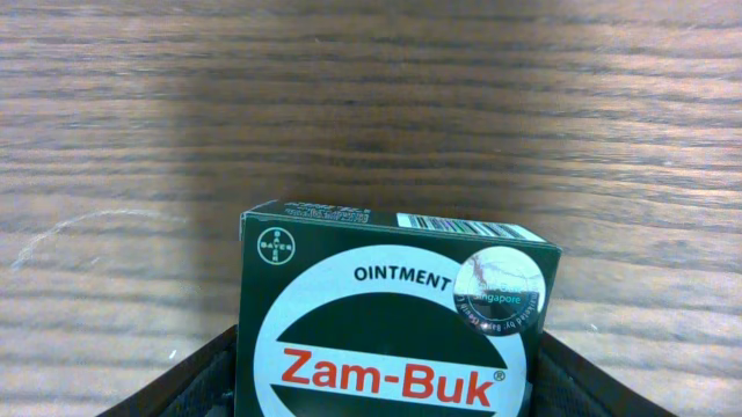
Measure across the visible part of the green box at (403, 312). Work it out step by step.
Actual size: about 6.1 cm
Opposite edges: (241, 308), (544, 316)
Apparent size = sqrt((544 - 241)^2 + (316 - 308)^2) = 303 px
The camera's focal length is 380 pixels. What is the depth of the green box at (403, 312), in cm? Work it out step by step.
Distance = focal length * actual size / apparent size = 380 * 6.1 / 303 = 7.7 cm
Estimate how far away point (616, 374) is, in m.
0.113
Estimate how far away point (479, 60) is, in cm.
9.7
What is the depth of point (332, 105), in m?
0.099
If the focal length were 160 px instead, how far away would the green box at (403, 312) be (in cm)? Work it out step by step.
Distance = focal length * actual size / apparent size = 160 * 6.1 / 303 = 3.2 cm
